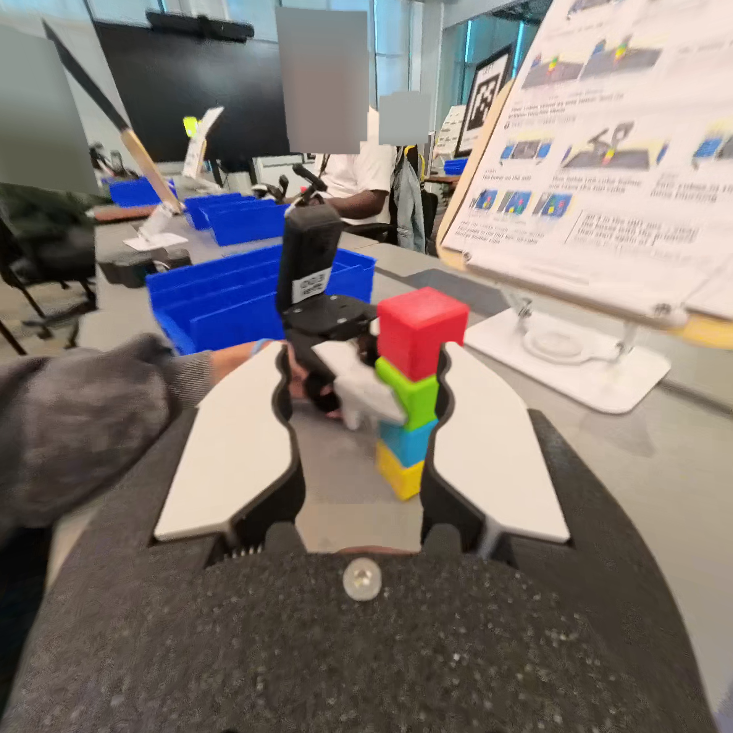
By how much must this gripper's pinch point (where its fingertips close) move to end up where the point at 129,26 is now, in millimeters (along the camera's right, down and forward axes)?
(-1982, -2836, 2430)

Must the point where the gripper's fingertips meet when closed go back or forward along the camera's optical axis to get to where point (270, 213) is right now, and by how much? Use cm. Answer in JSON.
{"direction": "forward", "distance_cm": 83.3}

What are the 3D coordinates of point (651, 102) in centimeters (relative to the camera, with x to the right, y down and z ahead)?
(25.2, -23.3, 27.2)

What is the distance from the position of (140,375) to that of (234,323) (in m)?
0.113

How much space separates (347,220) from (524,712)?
4.827 ft

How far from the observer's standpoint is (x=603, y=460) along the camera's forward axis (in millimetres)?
287

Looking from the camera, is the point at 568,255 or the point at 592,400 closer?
the point at 568,255

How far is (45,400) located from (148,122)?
397.8 cm

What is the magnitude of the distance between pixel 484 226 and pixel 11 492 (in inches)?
20.93

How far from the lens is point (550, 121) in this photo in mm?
331

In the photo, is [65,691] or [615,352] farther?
[615,352]

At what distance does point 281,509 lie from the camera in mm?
71

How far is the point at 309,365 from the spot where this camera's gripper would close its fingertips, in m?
0.098

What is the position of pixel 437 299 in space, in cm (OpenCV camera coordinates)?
(4.4, -4.1, 19.0)

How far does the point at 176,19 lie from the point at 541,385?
13.667 ft

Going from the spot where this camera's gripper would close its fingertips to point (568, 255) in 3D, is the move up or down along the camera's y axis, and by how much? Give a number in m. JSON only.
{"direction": "up", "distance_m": 0.101}

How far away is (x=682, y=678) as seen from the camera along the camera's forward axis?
0.043 m

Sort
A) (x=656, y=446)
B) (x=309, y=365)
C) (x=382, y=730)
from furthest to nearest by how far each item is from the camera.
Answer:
(x=656, y=446)
(x=309, y=365)
(x=382, y=730)

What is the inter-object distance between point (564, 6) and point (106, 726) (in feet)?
1.906

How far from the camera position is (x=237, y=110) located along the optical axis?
3207mm

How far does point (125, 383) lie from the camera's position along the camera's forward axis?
0.276 meters

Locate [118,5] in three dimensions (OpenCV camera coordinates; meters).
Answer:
(-2.650, -3.851, 3.281)

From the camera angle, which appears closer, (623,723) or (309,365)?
(623,723)

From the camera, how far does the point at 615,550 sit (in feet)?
0.187

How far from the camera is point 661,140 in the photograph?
266 mm

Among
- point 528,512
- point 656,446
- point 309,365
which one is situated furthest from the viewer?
point 656,446

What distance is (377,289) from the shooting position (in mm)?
653
